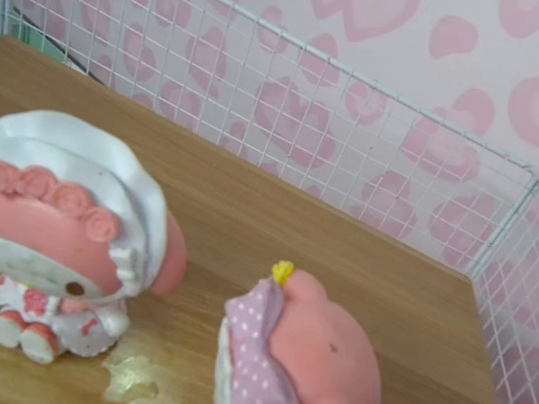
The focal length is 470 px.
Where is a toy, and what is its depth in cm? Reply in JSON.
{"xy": [54, 197], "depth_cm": 10.3}
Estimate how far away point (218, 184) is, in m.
0.234
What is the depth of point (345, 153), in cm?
44.1
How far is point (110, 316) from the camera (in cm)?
13.2
